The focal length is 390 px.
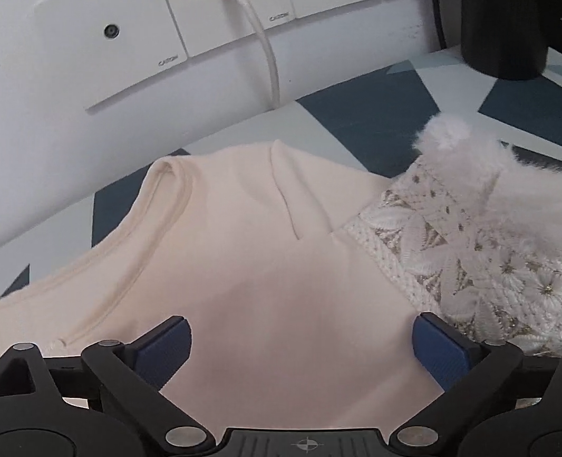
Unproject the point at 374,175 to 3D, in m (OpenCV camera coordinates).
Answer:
(0.054, -0.031, 0.224)

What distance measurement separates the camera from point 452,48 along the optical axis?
312 millimetres

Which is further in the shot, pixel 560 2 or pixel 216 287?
pixel 560 2

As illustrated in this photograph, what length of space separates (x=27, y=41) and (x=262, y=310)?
0.760ft

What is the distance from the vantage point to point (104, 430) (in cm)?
5.6

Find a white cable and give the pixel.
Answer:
(269,55)

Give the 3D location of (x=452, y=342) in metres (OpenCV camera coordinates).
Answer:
(0.049, 0.033, 0.102)

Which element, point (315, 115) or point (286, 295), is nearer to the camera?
point (286, 295)

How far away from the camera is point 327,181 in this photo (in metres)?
0.223

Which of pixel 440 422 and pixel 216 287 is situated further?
pixel 216 287

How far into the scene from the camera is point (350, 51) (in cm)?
29.9

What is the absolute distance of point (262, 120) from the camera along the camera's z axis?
29.3 centimetres

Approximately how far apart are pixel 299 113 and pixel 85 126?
162mm

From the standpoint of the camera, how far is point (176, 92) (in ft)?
0.890

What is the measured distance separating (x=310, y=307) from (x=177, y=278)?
0.076 metres

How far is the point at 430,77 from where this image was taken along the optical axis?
0.285 m

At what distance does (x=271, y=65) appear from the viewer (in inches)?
10.14

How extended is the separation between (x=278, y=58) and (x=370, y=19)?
0.085 m
